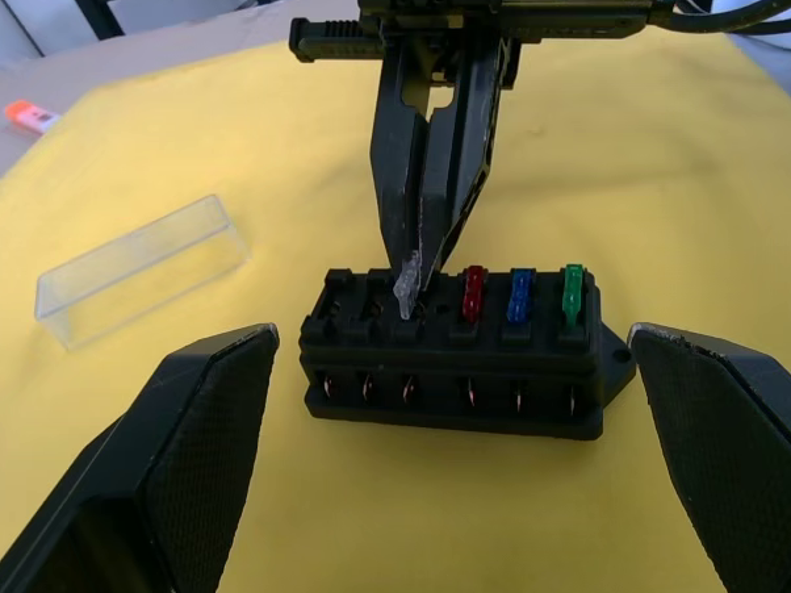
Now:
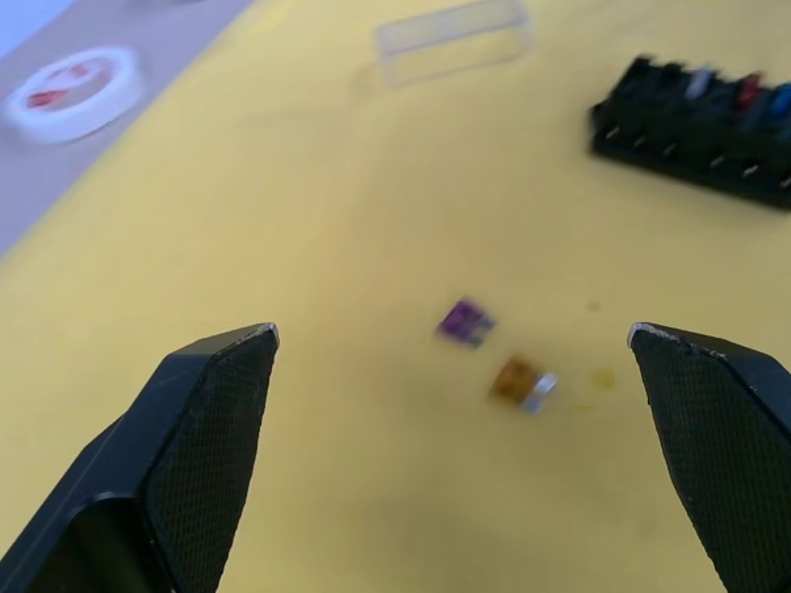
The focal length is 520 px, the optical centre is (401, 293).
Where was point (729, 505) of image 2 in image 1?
on the gripper
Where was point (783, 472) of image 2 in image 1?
on the gripper
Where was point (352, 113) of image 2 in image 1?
[18, 400]
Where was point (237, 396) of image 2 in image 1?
on the gripper
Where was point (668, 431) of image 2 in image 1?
on the gripper
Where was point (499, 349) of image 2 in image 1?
out of view
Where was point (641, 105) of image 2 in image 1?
[347, 344]
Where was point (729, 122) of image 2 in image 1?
[465, 349]
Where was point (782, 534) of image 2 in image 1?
on the gripper
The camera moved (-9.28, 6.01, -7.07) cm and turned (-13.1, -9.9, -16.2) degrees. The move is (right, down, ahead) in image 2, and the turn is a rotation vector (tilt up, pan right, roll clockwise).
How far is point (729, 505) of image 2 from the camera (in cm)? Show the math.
In image 1: it moves with the camera, so can't triangulate
Depth ≈ 7.1 cm
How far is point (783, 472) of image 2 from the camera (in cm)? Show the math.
In image 1: it moves with the camera, so can't triangulate
Depth ≈ 6.2 cm
